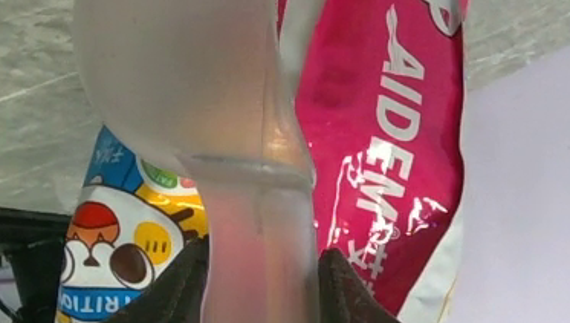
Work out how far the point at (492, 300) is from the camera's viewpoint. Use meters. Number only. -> 0.787
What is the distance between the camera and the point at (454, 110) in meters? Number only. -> 0.332
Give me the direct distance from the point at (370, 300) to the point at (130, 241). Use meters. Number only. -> 0.254
